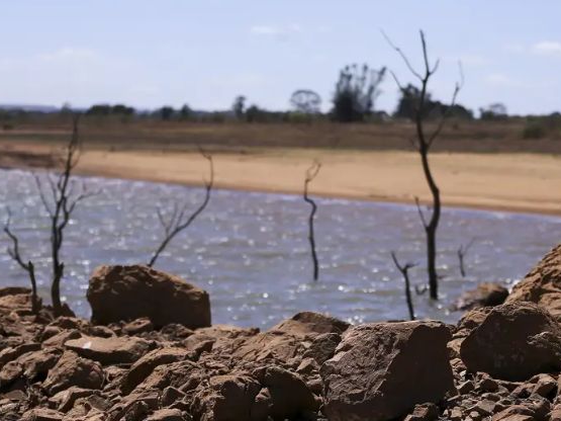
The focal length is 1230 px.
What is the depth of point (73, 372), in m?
6.81
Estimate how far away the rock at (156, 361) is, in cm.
660.5
